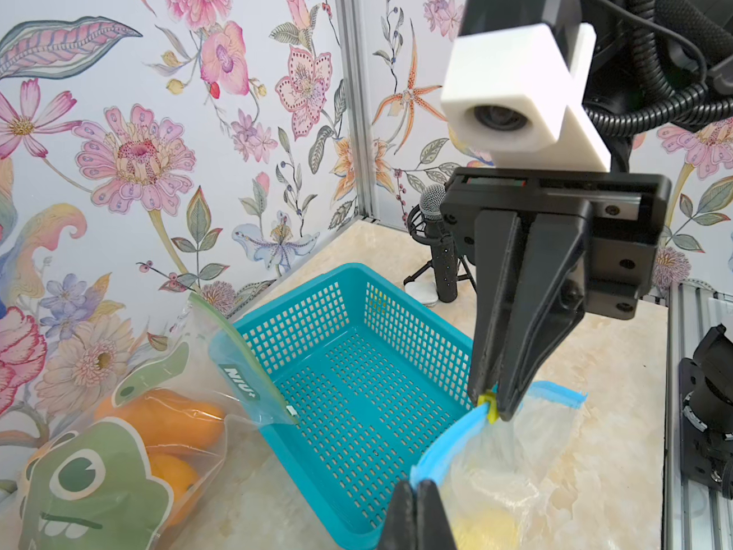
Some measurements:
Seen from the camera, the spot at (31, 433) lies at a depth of 54.3 cm.
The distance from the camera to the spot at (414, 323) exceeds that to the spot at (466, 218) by 38.5 cm.
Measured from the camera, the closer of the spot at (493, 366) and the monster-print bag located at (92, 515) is the spot at (493, 366).
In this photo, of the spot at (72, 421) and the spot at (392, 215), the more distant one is the spot at (392, 215).
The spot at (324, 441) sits 51.0 cm from the camera.
